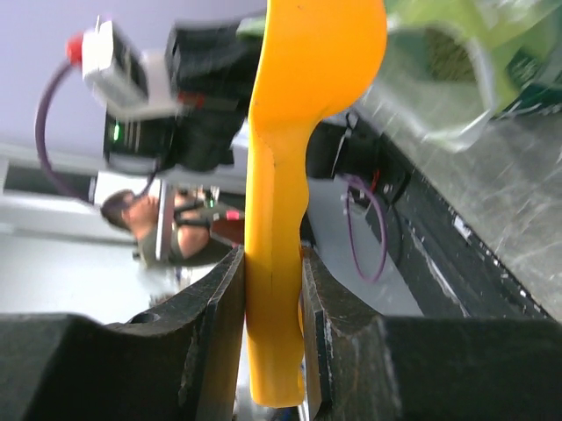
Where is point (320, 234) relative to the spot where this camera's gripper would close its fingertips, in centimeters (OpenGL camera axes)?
(7.5, -3.7, -59.2)

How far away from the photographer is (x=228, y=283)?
9.7 centimetres

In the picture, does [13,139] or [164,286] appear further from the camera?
[164,286]

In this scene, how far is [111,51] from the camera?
0.223 m

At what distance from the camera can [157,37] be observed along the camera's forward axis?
0.653 m

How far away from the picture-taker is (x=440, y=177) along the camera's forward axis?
42.0 cm

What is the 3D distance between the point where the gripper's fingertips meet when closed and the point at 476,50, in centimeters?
14.8

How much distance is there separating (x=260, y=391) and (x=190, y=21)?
69.6 centimetres

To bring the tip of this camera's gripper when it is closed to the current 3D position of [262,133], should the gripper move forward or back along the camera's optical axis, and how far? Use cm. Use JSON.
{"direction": "back", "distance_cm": 2.4}

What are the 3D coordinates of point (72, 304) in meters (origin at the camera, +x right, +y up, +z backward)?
(-1.587, -0.710, -2.522)

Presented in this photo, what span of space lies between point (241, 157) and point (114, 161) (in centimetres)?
52.2

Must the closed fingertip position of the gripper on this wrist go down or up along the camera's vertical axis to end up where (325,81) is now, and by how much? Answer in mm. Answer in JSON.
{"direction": "up", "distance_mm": 64}

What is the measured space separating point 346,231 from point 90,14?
23.52 inches

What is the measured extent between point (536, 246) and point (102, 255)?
10.534 ft

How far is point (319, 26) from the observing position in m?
0.117

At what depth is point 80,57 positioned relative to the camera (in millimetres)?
228

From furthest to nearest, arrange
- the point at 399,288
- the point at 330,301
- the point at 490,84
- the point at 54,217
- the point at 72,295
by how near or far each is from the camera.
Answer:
the point at 54,217 → the point at 72,295 → the point at 399,288 → the point at 490,84 → the point at 330,301

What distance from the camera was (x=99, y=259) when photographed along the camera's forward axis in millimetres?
2899

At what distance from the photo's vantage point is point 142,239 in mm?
1638

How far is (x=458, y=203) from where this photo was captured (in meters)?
0.387

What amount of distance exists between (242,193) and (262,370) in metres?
0.782

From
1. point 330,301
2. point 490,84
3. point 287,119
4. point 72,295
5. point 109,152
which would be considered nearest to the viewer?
point 330,301

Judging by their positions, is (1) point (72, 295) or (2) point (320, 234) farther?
(1) point (72, 295)

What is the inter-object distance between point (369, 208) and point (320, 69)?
460 millimetres

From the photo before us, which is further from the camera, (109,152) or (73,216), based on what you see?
(73,216)

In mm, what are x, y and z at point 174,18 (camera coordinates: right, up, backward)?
(-213, 358, -644)

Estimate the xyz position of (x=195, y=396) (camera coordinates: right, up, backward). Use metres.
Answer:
(-0.018, -0.037, -0.066)
